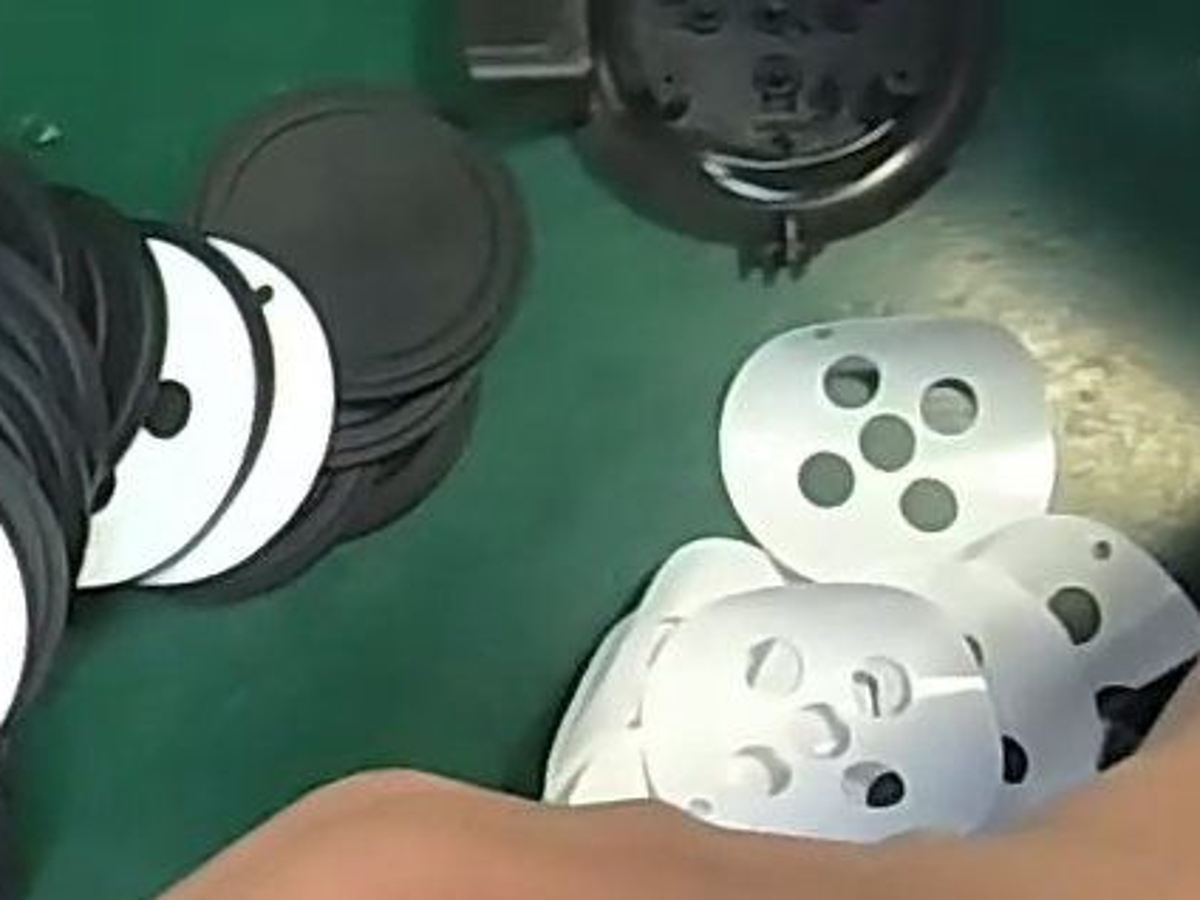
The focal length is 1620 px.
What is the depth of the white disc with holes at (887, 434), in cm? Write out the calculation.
Edges: (717, 449), (1055, 449)
True size ≈ 6.2 cm
Size in pixels = 1055 − 717 = 338 px
Depth = focal length × true size / size in pixels = 1620 × 6.2 / 338 = 29.7 cm
